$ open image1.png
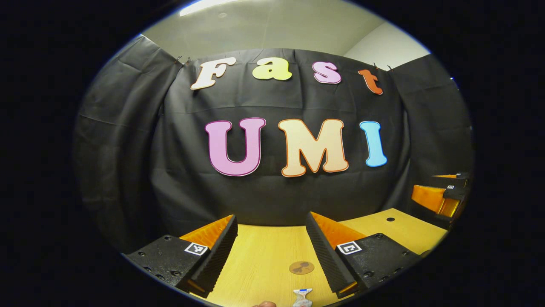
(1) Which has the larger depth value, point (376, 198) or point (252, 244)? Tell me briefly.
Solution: Point (376, 198) is farther.
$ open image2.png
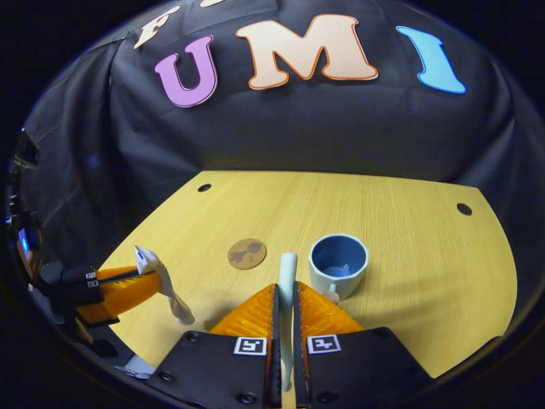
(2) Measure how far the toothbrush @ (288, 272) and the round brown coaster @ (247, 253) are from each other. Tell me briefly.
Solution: Estimated: 0.243m.
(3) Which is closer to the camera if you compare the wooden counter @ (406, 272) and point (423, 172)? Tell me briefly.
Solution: Looks like the wooden counter @ (406, 272).
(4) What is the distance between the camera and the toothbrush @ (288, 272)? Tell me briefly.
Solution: Roughly 0.139m from the viewpoint.
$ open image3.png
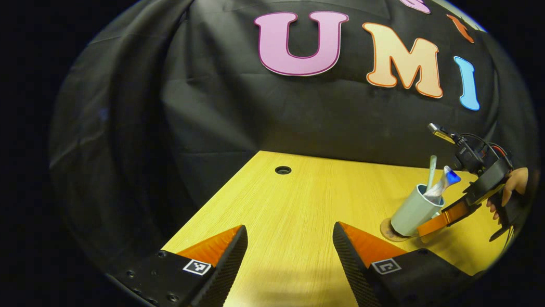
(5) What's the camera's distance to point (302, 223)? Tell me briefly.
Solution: Roughly 0.313m from the viewpoint.
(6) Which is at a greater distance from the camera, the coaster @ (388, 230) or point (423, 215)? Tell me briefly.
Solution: It would be the coaster @ (388, 230).
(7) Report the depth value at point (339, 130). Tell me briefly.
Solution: Roughly 0.551m.
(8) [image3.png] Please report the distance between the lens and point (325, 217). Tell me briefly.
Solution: 0.327m from the camera.
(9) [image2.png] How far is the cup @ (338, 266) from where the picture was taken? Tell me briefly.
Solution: Close to 0.281m.
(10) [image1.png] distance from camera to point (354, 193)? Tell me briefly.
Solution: 0.611m from the camera.
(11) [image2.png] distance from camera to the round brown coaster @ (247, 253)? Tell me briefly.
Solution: The depth is 0.367m.
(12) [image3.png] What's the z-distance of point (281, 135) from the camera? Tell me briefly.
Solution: Point (281, 135) sits about 0.612m away.
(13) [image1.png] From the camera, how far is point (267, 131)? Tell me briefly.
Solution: Roughly 0.647m.
